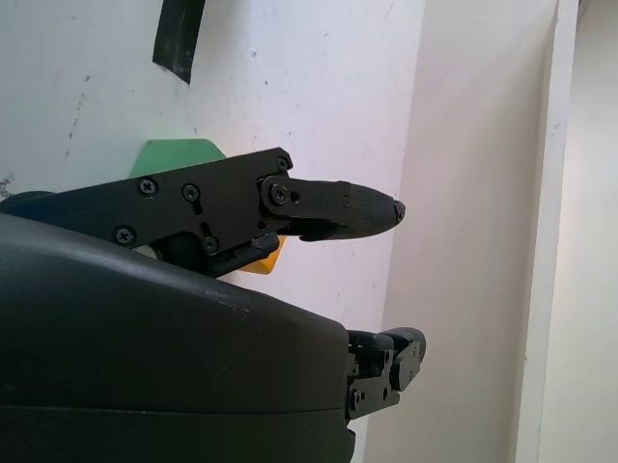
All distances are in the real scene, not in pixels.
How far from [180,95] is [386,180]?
0.48 meters

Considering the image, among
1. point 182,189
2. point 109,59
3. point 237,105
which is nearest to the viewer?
point 182,189

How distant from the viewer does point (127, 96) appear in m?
0.20

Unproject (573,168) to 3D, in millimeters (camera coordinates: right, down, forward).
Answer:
(481, -121, 707)

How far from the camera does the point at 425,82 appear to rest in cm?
76.4

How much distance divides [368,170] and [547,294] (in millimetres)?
356

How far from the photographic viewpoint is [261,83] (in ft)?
0.98

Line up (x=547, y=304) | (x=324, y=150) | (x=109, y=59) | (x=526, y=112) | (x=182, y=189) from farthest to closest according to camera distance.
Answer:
(x=526, y=112), (x=547, y=304), (x=324, y=150), (x=109, y=59), (x=182, y=189)

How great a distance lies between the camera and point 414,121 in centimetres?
76.2

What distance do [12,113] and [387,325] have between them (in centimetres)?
68.0

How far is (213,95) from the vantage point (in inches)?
9.99

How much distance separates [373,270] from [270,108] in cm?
39.4

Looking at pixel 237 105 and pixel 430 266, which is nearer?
pixel 237 105

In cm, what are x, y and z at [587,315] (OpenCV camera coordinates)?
(48.4, 15.0, 67.3)

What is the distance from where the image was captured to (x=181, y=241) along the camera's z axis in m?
0.08

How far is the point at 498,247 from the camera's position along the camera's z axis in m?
0.69

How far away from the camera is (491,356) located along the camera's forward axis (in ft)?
2.22

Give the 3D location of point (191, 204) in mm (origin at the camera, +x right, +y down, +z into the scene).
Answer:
(-26, -6, 80)

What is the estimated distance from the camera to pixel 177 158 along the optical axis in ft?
0.62

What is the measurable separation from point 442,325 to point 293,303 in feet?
1.37

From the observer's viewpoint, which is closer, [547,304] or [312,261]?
[312,261]

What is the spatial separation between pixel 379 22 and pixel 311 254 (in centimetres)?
36.0

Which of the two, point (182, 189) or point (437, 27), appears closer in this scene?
point (182, 189)
